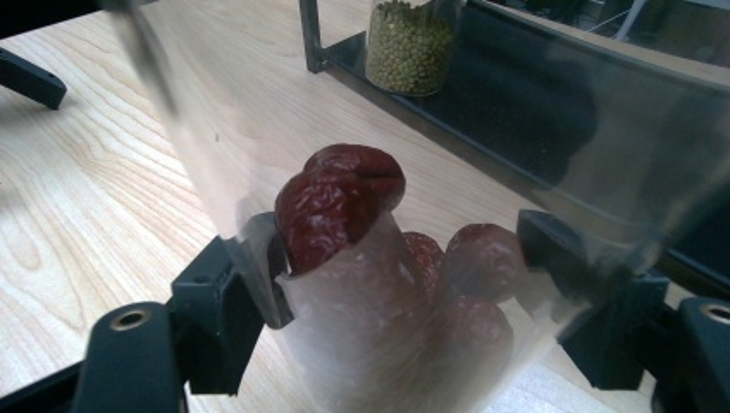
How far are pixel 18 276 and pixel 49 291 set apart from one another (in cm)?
1.7

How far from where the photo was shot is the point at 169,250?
0.163 metres

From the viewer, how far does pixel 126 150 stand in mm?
202

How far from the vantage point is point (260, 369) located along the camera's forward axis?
0.119 metres

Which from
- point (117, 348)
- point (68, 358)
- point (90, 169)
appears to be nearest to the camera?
point (117, 348)

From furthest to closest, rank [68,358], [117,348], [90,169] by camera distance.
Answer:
1. [90,169]
2. [68,358]
3. [117,348]

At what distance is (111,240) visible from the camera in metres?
0.166

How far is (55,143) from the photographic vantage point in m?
0.201

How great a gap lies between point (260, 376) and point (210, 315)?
6.2 cm

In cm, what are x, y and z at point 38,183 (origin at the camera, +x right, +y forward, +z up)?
(-16.2, 18.4, 1.2)

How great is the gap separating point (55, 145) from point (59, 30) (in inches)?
5.80

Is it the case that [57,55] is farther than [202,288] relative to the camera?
Yes

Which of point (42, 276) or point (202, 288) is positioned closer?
point (202, 288)

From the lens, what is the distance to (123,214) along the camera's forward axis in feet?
0.576

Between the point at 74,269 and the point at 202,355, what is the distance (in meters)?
0.128

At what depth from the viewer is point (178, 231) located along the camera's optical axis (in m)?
0.170

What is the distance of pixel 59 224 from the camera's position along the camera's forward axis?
0.170 metres

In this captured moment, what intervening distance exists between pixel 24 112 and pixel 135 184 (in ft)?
0.317

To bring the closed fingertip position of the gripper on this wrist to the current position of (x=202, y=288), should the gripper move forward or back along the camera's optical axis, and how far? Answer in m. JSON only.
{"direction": "back", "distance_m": 0.047}

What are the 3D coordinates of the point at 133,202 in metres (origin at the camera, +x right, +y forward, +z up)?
(-0.112, 0.180, 0.002)

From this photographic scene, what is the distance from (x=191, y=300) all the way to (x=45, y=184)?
0.578 ft

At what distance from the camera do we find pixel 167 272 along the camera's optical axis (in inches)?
6.17

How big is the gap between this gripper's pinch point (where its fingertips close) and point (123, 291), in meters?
0.117

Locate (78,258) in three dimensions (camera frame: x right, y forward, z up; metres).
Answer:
(-0.123, 0.159, -0.023)

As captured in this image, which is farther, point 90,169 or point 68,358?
point 90,169

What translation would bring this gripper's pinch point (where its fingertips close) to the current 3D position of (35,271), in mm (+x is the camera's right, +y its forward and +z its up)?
(-146, 43, -20)

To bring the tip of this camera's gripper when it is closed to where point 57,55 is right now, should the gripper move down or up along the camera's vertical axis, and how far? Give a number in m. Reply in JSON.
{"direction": "up", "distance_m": 0.111}
